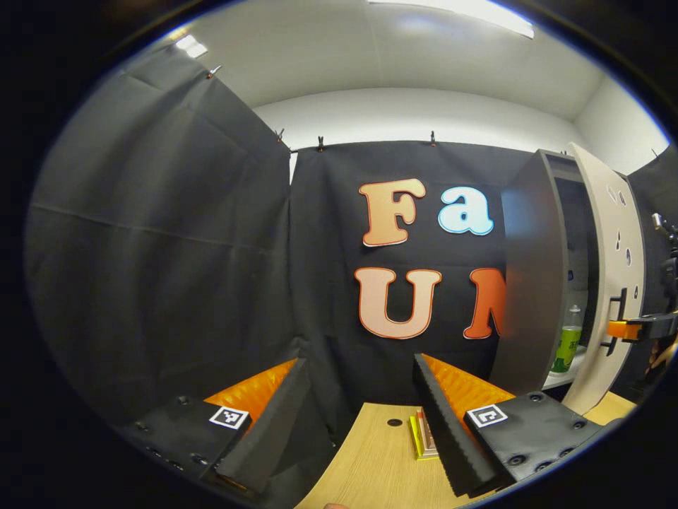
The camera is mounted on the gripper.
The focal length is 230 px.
Depth to the grey cabinet seen at <534, 283>, please. Give it in cm.
=> 40.5 cm
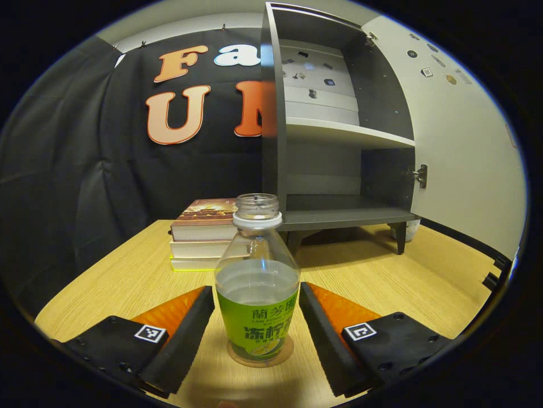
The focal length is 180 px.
Depth to the point at <328, 142>, please. Give it in cm.
=> 48.4 cm
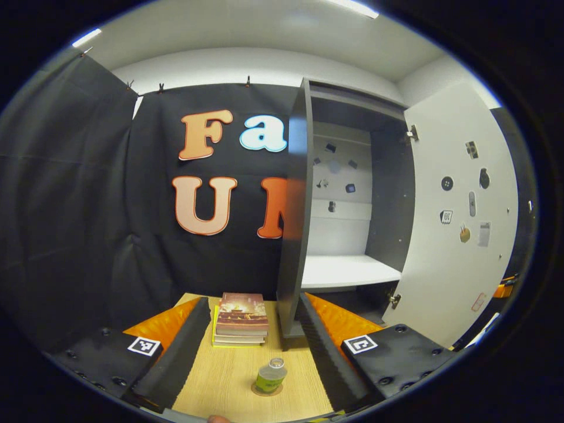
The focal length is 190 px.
Depth to the pale shelf seen at <347, 271>, please. Give it in cm.
=> 52.6 cm
